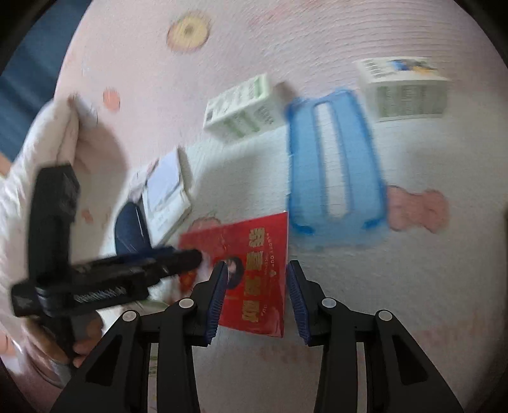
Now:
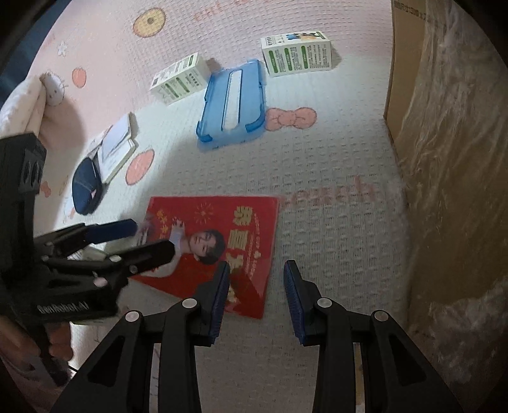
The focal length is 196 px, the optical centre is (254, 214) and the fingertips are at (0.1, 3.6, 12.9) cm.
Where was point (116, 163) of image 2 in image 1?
[168, 226]
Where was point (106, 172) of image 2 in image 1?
[155, 235]
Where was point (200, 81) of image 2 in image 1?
[274, 117]
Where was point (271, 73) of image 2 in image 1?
[377, 116]
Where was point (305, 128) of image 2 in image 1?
[438, 231]
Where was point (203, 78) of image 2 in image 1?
[278, 113]
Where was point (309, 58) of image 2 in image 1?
[429, 101]
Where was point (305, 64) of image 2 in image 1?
[423, 108]
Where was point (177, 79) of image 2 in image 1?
[241, 114]
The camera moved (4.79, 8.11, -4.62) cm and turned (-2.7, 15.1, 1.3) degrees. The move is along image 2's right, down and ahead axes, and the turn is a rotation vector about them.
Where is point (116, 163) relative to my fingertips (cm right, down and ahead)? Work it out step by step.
In image 1: (168, 226)
Lens distortion: too large to triangulate
Depth ≈ 23.0 cm
Right of the camera ≈ -20.4 cm
Down from the camera ≈ -7.4 cm
From the fingertips = (right, down, depth) - fingertips = (-20.4, -7.4, 23.0) - (0.1, 3.6, 12.9) = (-20.5, -11.0, 10.1) cm
Between the fingers? no
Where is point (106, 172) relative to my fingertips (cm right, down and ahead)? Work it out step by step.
In image 1: (155, 235)
Lens distortion: too large to triangulate
Depth ≈ 23.1 cm
Right of the camera ≈ -22.7 cm
Down from the camera ≈ -6.3 cm
From the fingertips = (right, down, depth) - fingertips = (-22.7, -6.3, 23.1) - (0.1, 3.6, 12.9) = (-22.8, -9.9, 10.2) cm
Between the fingers? no
